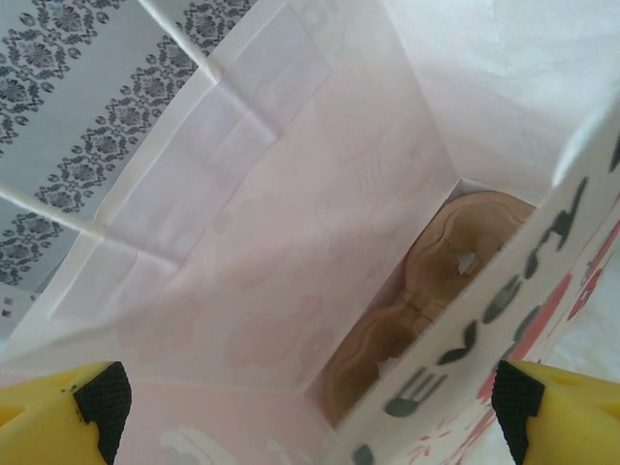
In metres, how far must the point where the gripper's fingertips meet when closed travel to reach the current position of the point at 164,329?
0.129

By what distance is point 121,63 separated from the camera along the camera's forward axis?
0.535m

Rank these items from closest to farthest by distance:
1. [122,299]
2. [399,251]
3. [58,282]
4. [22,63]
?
[58,282] → [122,299] → [399,251] → [22,63]

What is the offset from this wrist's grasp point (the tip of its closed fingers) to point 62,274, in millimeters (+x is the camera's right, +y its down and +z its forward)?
(-97, -21, 53)

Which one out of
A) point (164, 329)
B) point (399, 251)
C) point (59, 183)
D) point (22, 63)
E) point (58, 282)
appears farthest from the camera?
point (59, 183)

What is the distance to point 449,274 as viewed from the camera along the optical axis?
309mm

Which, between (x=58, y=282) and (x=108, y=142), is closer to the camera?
(x=58, y=282)

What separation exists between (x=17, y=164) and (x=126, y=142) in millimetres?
149

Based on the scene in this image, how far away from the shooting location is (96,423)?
0.265 ft

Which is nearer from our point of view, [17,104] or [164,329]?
[164,329]

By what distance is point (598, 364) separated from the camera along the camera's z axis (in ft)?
0.842

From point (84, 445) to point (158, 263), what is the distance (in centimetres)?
10.7

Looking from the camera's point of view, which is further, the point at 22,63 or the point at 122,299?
the point at 22,63

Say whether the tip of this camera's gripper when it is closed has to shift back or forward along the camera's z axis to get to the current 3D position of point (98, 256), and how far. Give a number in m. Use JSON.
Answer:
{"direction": "forward", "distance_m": 0.058}

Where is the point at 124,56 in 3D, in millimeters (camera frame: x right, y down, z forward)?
(-262, -254, 532)

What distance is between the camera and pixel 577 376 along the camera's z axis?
0.080 m

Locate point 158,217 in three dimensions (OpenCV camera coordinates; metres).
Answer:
(-0.066, -0.008, 0.165)

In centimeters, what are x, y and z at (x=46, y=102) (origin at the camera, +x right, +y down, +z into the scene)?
(-36.0, -18.4, 51.5)

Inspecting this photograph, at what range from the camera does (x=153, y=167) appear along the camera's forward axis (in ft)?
0.498

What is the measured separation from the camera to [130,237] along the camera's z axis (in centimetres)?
15.9

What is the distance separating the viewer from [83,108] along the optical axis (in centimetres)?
54.4

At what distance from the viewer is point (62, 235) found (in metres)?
0.647

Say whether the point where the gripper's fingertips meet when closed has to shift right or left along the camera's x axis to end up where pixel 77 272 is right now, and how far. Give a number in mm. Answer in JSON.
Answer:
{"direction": "left", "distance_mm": 92}

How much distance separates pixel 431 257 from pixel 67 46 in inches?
20.62

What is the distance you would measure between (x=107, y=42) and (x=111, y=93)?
0.070 m

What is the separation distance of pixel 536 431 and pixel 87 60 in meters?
0.622
